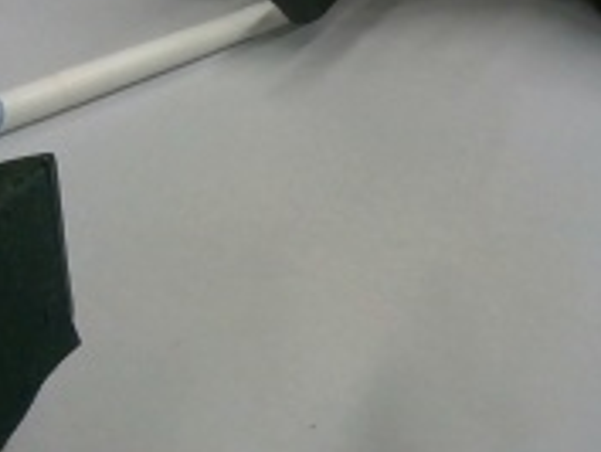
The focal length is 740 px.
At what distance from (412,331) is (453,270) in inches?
1.23

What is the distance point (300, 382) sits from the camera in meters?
0.205

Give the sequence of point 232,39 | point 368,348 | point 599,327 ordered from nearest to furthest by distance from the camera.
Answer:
point 368,348
point 599,327
point 232,39

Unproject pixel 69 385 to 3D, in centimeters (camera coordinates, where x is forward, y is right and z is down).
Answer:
(19.3, -5.7, 3.9)

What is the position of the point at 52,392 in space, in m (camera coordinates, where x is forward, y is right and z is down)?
(0.191, -0.060, 0.040)

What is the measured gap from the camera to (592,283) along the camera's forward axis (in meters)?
0.249

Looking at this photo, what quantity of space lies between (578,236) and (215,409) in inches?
5.82

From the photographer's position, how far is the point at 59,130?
255 mm

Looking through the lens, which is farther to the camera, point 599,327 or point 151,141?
point 151,141

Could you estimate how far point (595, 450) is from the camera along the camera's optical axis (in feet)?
0.672

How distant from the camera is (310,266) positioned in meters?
0.233

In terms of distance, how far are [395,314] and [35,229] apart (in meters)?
0.155

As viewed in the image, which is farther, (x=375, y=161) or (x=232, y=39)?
(x=232, y=39)

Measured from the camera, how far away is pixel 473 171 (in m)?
0.279

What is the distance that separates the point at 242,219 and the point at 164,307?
43 mm

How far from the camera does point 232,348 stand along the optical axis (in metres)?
0.208

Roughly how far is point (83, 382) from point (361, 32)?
20.8 cm

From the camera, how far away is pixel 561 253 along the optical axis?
0.257m

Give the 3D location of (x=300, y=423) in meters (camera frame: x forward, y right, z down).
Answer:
(0.196, 0.000, 0.050)

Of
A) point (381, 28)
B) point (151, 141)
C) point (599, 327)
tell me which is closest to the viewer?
point (599, 327)

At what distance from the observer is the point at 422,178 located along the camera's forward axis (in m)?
0.272

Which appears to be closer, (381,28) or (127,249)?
(127,249)

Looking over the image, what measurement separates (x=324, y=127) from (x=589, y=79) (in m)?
0.148
